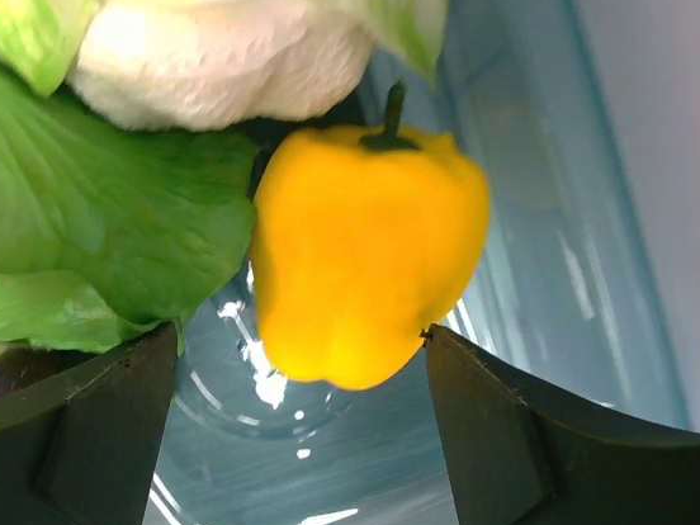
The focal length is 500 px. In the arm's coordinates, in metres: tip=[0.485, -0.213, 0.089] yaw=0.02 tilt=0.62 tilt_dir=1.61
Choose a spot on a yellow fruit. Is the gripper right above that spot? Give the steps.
Yellow fruit: pixel (370, 233)
Going straight down, the gripper lands at: (300, 331)
Offset right in the picture ≈ 0.020 m
Offset up in the picture ≈ 0.032 m
Picture right, in the arm's axes = (cos(yaw), sin(yaw)) = (cos(0.02), sin(0.02)) = (1.000, 0.020)
Picture up, in the arm's axes = (-sin(yaw), cos(yaw)) = (-0.020, 1.000)
Move = offset right * picture right + offset up * picture up = 0.020 * (1.000, 0.020) + 0.032 * (-0.020, 1.000) = (0.019, 0.032) m
New position = tip + move = (0.485, -0.213) + (0.019, 0.032) = (0.504, -0.181) m
Distance to move = sqrt(0.019^2 + 0.032^2) = 0.037 m
Lined up (within 0.02 m)? 0.037 >= 0.02, so no
